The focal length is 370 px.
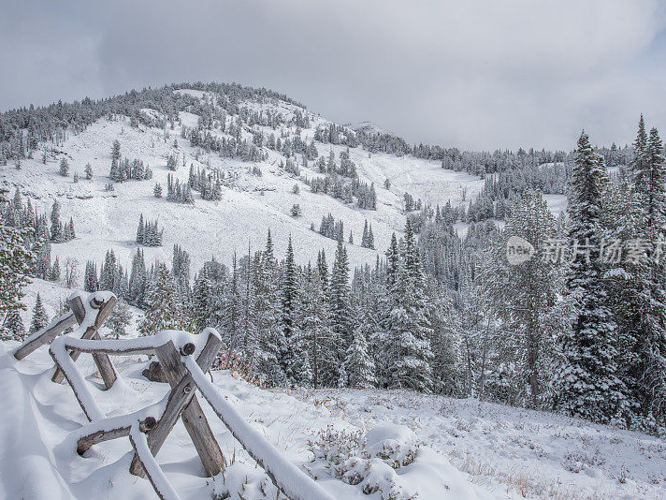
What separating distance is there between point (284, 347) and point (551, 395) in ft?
70.8

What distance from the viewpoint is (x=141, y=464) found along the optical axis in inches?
129

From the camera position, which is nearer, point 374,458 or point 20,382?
point 374,458

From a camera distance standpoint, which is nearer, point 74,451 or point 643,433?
point 74,451

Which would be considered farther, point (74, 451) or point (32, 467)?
point (74, 451)

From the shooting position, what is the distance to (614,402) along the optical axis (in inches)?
736

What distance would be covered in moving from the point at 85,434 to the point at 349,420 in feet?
21.6

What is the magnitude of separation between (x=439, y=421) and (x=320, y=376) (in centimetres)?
2583

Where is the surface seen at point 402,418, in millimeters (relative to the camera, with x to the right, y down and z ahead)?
(2387, 5745, 12682)

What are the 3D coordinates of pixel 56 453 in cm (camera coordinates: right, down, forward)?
(-276, 203, 377)

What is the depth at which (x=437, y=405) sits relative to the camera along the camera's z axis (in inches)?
607

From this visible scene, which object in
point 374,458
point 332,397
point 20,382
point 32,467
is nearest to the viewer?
point 32,467

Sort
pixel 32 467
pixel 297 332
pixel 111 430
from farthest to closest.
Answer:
pixel 297 332, pixel 111 430, pixel 32 467

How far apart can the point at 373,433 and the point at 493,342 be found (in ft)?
62.9

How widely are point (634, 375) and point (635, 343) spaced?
6.74ft

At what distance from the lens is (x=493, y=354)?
34137 millimetres

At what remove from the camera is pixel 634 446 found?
39.9 ft

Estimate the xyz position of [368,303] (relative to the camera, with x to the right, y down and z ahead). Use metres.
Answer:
(3.99, 6.11, 42.06)

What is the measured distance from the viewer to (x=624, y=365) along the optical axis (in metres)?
19.9

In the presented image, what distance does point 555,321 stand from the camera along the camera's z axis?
19.0 meters

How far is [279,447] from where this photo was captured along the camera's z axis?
5560mm

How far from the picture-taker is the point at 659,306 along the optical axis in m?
19.3

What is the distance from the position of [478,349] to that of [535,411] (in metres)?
26.5
